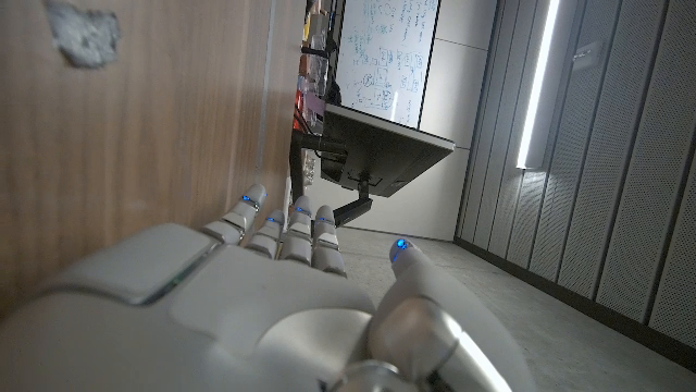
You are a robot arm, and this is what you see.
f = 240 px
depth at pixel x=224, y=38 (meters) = 0.16
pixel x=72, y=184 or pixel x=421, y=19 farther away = pixel x=421, y=19
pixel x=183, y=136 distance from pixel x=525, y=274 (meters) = 2.07
